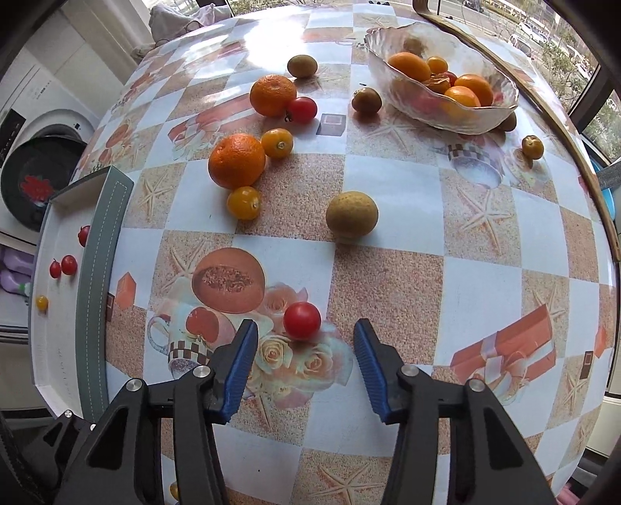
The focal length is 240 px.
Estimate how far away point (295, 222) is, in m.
0.14
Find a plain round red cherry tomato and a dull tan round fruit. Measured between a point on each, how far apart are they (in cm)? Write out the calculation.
Plain round red cherry tomato: pixel (302, 318), depth ≈ 11.5 cm
Dull tan round fruit: pixel (352, 214), depth ≈ 11.5 cm
Difference across the image ≈ 5.7 cm
Depth difference = 11.5 - 11.5 = 0.0 cm
Distance = √(difference across the image² + depth difference²) = √(5.7² + 0.0²) = 5.7 cm
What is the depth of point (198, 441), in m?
0.05
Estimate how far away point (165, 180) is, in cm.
17.4
